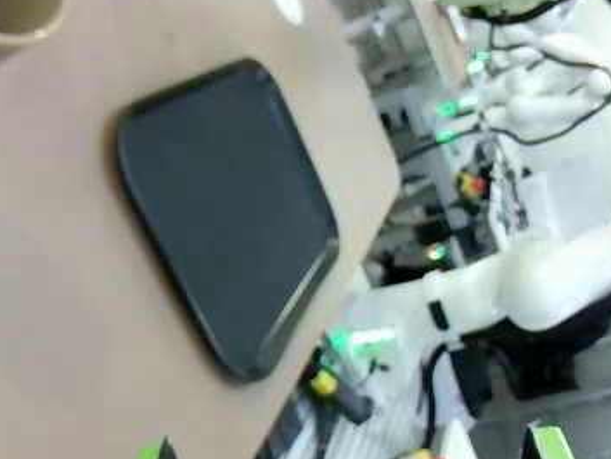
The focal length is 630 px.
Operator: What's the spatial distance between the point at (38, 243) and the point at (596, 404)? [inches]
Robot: 156.0
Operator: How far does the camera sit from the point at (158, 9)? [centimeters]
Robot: 59.0
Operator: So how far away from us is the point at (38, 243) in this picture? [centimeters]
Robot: 38.5
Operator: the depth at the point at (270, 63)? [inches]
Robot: 31.1
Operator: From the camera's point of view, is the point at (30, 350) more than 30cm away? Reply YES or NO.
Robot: YES
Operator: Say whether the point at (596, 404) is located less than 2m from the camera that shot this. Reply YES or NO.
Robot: NO
